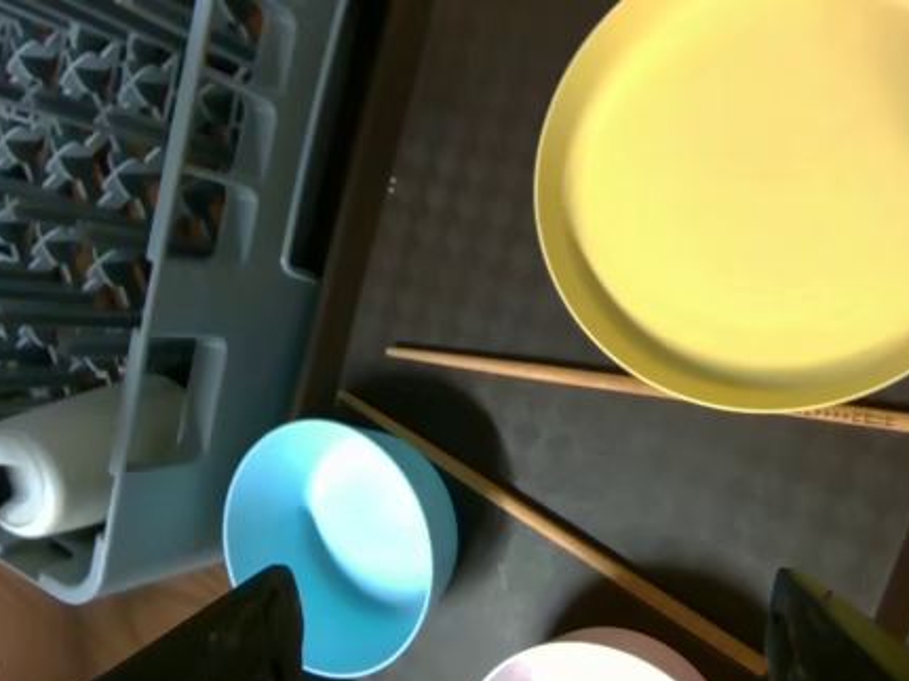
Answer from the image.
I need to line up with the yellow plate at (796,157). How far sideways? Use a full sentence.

To line the gripper up with the yellow plate at (796,157), it needs to move 10.7 centimeters to the right.

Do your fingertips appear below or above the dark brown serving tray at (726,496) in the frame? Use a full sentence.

In the frame, the fingertips are below the dark brown serving tray at (726,496).

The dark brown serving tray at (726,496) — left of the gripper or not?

no

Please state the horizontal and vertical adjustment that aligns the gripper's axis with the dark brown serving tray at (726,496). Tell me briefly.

You'd move 8.4 centimeters to the right and 9.5 centimeters down.

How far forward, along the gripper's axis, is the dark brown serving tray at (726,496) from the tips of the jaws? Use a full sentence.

For the fingertips to be even with the dark brown serving tray at (726,496), the arm must advance 17.1 centimeters.

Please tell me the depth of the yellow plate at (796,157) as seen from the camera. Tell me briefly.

The yellow plate at (796,157) sits 27.2 centimeters from the camera.

